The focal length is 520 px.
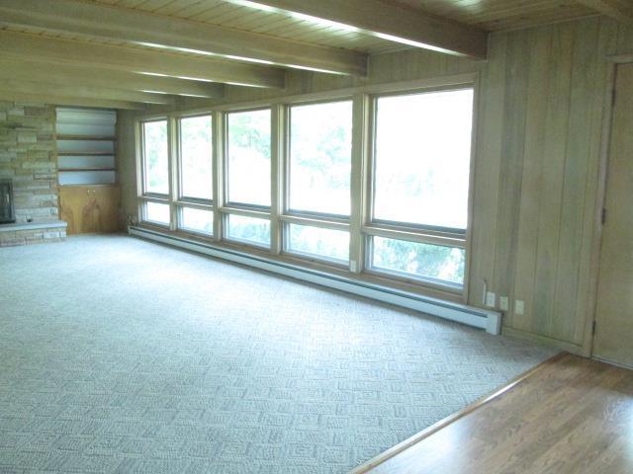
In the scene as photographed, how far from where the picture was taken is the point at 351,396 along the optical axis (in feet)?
10.3

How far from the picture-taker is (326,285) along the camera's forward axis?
5.75 metres

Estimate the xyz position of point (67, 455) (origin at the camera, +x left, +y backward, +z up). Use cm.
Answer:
(118, -247, -104)

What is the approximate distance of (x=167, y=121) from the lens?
8297 mm

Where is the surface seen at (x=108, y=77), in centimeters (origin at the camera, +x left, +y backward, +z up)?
(236, -588, 181)

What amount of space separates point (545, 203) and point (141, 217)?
7.38m

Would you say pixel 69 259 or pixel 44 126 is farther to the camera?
pixel 44 126

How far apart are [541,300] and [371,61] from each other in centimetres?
278

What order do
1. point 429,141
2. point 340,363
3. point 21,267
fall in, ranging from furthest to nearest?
point 21,267
point 429,141
point 340,363

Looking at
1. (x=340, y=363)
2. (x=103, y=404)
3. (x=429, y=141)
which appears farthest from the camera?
(x=429, y=141)

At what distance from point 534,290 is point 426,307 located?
1010 millimetres

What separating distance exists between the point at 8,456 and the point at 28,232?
265 inches

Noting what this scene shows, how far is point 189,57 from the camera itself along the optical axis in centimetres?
525

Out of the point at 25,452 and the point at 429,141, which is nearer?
the point at 25,452

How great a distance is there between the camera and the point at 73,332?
4.21 metres

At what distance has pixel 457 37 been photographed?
3.90 meters

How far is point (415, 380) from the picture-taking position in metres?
3.38

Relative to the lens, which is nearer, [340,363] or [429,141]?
[340,363]

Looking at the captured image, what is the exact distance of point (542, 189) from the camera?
395cm

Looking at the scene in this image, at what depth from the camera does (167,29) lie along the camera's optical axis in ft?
12.6

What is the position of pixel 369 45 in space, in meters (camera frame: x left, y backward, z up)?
(-0.49, -4.78, 1.76)

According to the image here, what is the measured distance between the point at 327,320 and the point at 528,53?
2.70 meters

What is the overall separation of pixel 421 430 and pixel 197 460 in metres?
1.16
